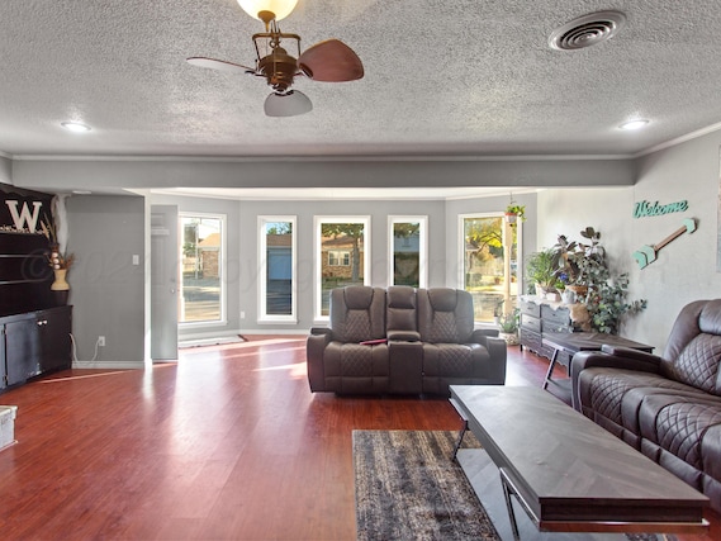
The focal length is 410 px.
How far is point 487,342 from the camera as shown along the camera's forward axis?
14.1 feet

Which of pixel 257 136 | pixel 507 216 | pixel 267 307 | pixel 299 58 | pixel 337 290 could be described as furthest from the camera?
pixel 267 307

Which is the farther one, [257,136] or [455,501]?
[257,136]

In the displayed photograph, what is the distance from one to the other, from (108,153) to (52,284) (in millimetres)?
1920

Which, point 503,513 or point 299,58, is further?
point 503,513

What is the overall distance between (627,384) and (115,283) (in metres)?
5.54

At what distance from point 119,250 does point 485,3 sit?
506 centimetres

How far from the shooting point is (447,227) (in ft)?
25.1

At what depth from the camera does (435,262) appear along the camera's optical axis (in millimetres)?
7678

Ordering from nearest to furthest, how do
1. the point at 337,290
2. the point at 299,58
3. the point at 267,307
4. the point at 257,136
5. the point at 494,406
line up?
the point at 299,58 → the point at 494,406 → the point at 257,136 → the point at 337,290 → the point at 267,307

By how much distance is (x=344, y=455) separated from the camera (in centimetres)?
290

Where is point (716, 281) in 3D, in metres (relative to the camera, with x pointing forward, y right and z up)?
(3.59, 3.00, -0.10)

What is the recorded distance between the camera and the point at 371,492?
8.01ft

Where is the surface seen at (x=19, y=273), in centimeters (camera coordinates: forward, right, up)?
(475, -408, -3)

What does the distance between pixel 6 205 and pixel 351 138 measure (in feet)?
13.2

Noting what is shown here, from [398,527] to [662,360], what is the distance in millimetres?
2647

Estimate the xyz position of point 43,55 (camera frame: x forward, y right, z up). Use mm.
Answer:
(2183, -1737, 1181)

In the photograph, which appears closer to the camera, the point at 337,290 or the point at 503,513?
the point at 503,513

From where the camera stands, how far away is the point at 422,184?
15.1 feet

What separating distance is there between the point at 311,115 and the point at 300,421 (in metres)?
2.55

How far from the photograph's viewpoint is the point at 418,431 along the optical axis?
334cm

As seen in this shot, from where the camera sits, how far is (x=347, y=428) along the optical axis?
3.37 m

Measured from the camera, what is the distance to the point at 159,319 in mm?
5451
